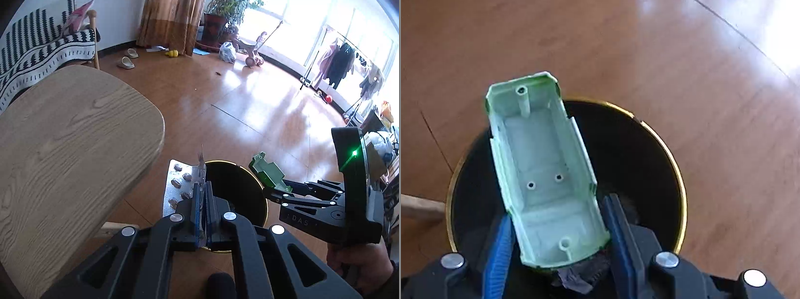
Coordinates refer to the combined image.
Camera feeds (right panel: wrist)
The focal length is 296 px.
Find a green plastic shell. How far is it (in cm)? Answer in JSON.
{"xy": [544, 174], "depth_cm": 11.1}
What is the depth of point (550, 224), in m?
0.103
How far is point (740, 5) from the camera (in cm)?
72.3
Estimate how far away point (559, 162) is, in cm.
11.4
